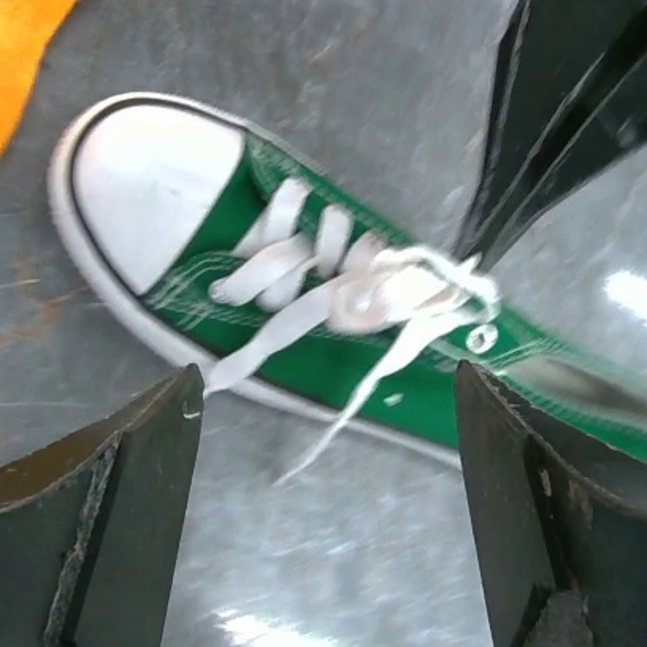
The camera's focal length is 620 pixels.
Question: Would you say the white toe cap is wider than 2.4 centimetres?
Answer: yes

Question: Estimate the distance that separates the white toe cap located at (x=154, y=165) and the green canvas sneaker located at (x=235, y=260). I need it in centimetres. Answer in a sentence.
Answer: The direct distance between the white toe cap located at (x=154, y=165) and the green canvas sneaker located at (x=235, y=260) works out to 4.3 centimetres.

